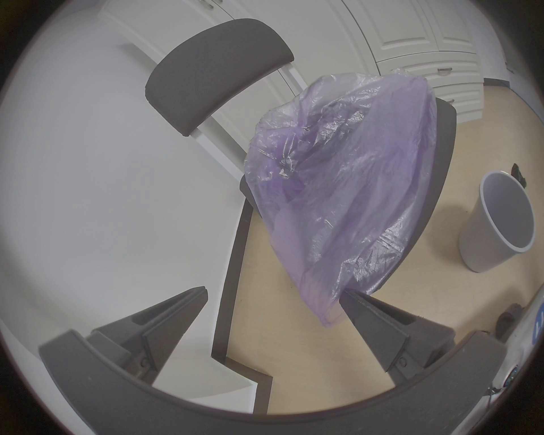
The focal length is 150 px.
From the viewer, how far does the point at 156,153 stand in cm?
56.4

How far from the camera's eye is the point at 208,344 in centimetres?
50.8

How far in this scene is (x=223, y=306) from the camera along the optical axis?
0.647 metres

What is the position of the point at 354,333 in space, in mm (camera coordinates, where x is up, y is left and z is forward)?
(-371, -266, 356)

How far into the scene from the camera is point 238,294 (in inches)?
28.73

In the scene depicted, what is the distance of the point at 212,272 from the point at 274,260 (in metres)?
0.317

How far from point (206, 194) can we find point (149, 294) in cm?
55.6

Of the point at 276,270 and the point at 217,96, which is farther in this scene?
the point at 276,270

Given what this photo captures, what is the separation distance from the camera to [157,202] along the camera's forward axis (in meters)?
0.535

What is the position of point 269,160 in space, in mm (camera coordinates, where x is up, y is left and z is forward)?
(92, 4, 227)

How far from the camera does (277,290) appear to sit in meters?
0.616

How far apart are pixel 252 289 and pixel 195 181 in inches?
25.40

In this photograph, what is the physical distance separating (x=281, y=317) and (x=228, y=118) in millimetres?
962

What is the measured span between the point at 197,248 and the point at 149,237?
0.223m

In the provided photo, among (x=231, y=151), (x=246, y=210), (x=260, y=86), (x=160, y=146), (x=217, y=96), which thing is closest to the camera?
(x=217, y=96)

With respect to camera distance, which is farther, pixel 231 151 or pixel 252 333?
pixel 231 151

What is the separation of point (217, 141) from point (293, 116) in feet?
2.119

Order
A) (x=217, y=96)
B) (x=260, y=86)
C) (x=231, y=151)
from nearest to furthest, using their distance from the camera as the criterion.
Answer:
(x=217, y=96) → (x=260, y=86) → (x=231, y=151)

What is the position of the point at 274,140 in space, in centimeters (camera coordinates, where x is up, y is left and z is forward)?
(13.0, -0.5, 22.7)

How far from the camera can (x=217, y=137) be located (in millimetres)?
730

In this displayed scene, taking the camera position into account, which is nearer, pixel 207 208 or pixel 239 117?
pixel 239 117

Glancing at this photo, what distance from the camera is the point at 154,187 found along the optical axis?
1.750 ft

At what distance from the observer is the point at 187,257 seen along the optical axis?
0.591 metres
